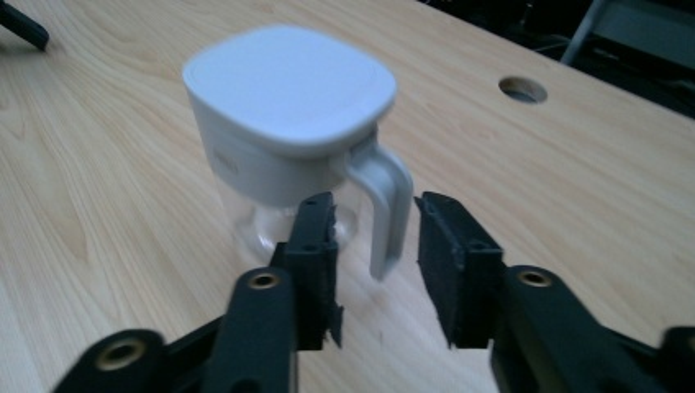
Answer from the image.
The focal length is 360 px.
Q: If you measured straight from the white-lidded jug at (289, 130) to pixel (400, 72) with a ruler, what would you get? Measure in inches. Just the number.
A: 11
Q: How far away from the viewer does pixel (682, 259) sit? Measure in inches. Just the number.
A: 10
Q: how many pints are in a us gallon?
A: 8 pints
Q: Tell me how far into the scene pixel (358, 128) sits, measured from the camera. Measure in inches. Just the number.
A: 6
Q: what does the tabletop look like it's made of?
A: it looks like light wood or a wood-effect laminate.
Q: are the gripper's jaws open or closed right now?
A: open
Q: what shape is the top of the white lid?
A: it's a rounded square with soft corners.
